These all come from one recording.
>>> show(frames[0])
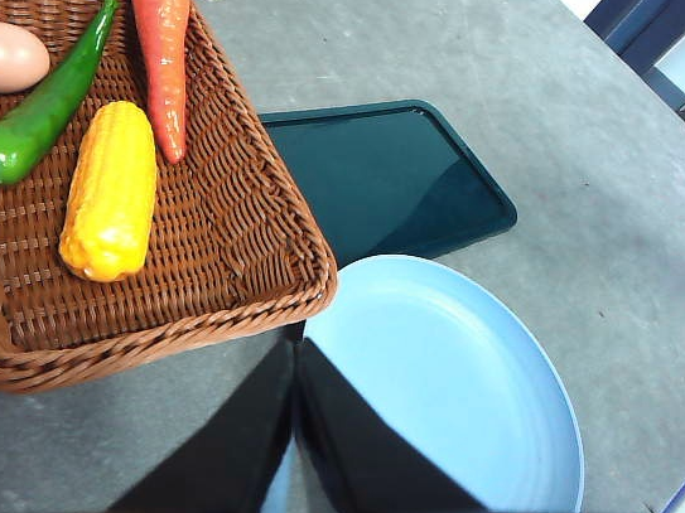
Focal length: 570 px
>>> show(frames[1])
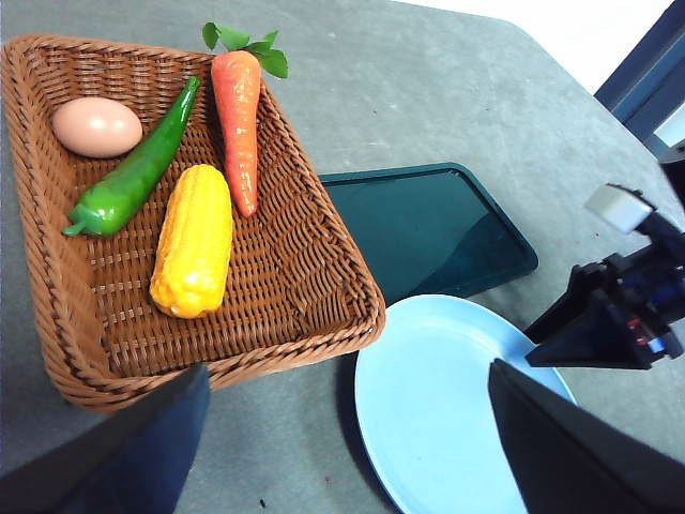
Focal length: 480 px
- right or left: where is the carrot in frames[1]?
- left
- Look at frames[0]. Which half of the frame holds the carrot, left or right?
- left
